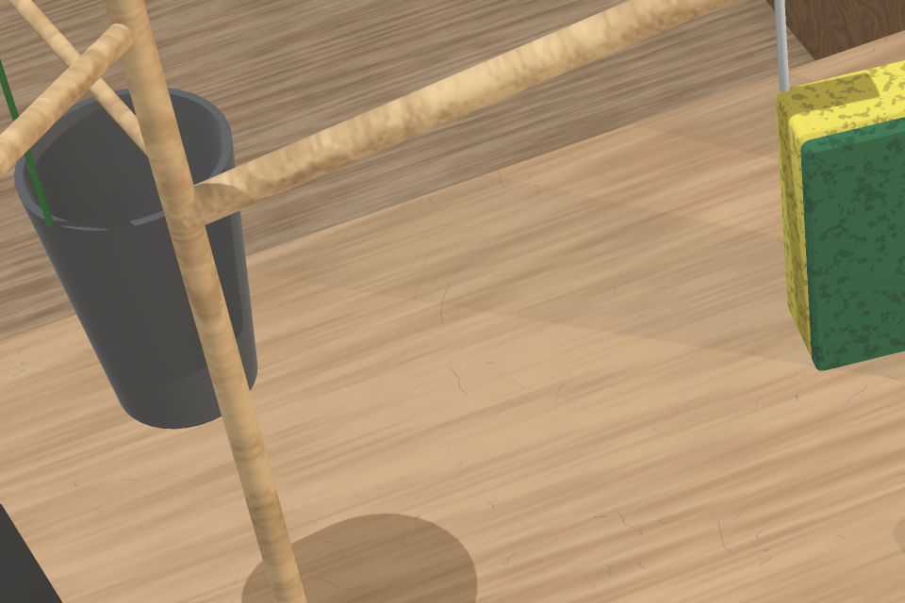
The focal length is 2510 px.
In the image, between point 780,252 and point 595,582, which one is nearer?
point 595,582

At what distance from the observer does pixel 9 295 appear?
2.28m

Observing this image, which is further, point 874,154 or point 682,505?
point 682,505

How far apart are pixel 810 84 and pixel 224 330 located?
19.0cm

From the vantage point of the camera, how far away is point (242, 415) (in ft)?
2.57

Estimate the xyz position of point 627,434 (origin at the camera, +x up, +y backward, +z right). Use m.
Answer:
(-0.055, -1.042, 0.072)

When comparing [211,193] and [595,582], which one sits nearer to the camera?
[211,193]

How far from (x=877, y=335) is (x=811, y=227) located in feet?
0.18

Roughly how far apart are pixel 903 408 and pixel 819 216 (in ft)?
1.02

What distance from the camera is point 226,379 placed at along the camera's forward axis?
77.1 centimetres

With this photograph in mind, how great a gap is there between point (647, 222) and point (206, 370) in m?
0.31

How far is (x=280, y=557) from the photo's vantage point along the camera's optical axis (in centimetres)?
82.9

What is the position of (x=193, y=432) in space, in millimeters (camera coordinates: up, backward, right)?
(-56, -1077, -111)

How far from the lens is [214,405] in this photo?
90.2 cm

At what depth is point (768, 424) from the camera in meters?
1.03

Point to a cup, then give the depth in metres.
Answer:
(138, 255), 0.836 metres

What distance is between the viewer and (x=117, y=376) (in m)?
0.89

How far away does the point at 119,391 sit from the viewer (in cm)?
90.4
